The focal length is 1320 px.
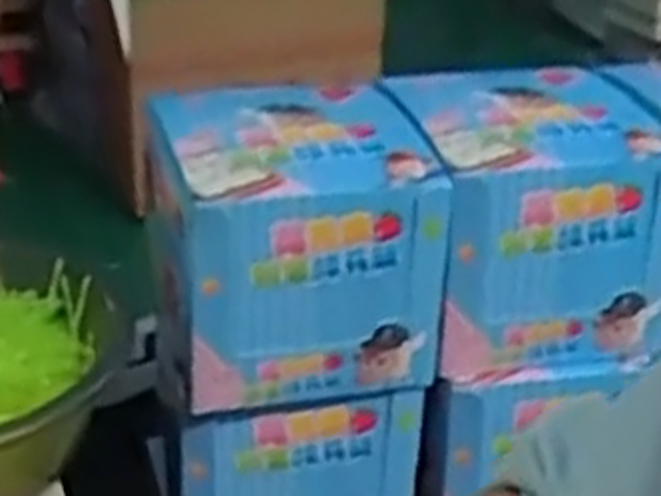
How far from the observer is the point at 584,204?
0.774 m

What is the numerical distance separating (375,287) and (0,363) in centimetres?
21.2

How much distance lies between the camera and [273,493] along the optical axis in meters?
0.798

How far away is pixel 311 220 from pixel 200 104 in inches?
5.88

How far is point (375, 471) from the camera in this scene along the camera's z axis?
810mm

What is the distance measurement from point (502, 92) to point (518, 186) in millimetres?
114

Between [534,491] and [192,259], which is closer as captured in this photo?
[534,491]

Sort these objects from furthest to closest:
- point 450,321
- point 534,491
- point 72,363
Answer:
point 450,321 → point 72,363 → point 534,491

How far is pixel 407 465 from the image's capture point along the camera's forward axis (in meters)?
0.814

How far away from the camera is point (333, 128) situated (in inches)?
30.81

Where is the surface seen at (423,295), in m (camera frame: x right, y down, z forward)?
(0.053, 0.027, 0.760)

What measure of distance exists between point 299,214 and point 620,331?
0.231 m

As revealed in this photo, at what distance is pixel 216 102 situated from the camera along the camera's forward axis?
82.5 centimetres

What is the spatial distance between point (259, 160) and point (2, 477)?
0.229m

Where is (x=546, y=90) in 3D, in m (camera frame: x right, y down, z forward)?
(0.141, -0.103, 0.865)

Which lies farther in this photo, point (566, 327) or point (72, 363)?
point (566, 327)

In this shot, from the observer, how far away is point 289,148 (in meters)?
0.754

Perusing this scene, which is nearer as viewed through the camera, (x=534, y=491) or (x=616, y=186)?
(x=534, y=491)

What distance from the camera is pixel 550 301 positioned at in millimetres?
791

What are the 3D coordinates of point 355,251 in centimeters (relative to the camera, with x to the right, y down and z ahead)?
(1.4, 0.2, 73.3)

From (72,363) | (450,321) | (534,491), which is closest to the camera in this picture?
(534,491)

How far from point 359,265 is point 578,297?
0.481 ft

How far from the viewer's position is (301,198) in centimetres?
70.9
